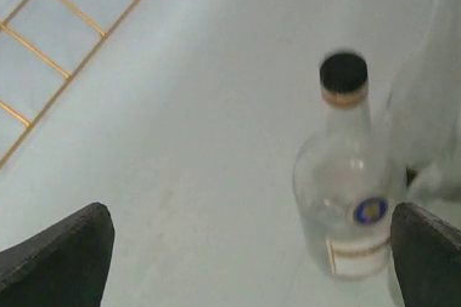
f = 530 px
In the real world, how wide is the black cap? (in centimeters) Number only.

2.7

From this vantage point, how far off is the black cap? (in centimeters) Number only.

30.9

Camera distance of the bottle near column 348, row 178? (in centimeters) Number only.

36.1

